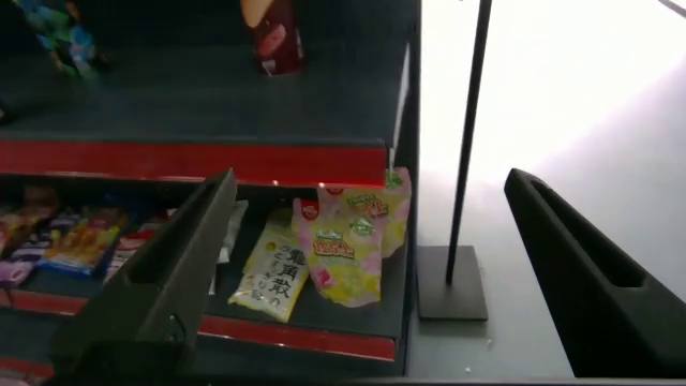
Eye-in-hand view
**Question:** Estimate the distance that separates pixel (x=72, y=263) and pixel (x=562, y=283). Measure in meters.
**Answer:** 0.974 metres

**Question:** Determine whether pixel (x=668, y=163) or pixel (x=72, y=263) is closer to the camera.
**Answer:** pixel (x=72, y=263)

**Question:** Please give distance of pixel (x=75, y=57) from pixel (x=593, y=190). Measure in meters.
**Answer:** 1.673 metres

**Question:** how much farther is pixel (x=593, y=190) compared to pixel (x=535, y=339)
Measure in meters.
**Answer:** 0.345 metres

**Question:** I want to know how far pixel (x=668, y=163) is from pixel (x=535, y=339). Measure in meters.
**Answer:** 1.021 metres

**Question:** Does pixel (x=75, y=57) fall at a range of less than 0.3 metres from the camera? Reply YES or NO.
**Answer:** NO

